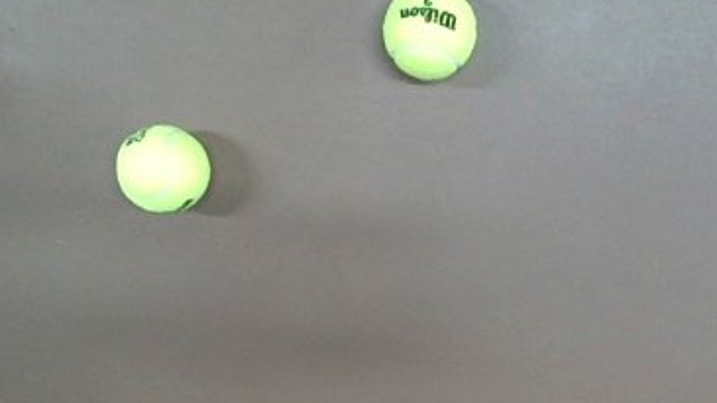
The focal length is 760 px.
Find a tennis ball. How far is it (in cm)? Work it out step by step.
Position in the image: (429, 26)
Endpoints: (384, 32), (476, 32)
Apparent span = 476 - 384 = 92 px
True span ≈ 6.6 cm
Depth = focal length * true span / apparent span = 760 * 6.6 / 92 = 54.5 cm
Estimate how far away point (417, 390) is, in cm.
66.5
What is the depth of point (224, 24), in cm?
59.2
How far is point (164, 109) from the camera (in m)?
0.61
